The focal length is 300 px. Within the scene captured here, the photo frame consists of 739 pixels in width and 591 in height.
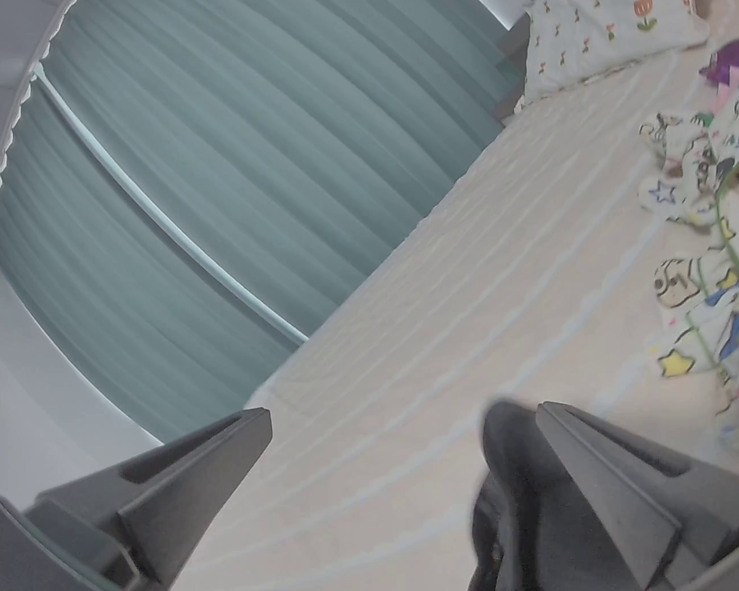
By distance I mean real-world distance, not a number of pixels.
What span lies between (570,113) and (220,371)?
193.7cm

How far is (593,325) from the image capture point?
21.0 cm

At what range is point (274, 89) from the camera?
1.09 m

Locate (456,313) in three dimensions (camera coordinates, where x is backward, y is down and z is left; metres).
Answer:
(-0.415, 0.027, -0.124)

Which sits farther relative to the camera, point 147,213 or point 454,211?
point 147,213

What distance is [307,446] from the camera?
0.51 meters

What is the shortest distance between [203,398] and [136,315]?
64.9 cm

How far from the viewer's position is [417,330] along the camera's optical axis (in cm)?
48.1

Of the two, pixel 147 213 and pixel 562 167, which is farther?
pixel 147 213

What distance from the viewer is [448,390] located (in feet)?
1.05

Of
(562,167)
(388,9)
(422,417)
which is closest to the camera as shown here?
(422,417)

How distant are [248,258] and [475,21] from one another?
5.171 ft

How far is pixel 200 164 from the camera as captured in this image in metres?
1.22

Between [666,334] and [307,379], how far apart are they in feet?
2.57

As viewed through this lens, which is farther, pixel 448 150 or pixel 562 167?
pixel 448 150

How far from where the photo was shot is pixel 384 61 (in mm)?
1048

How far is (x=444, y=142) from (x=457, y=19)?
614 mm

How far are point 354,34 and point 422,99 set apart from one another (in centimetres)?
42.7

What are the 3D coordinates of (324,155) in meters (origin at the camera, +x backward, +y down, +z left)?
(-1.205, -0.608, 0.205)

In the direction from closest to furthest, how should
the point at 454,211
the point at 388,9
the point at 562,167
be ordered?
the point at 562,167, the point at 454,211, the point at 388,9

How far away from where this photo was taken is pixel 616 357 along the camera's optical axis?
0.576 feet

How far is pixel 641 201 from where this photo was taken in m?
0.21

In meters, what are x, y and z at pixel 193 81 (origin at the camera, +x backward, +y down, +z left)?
(-1.066, -0.964, 0.850)
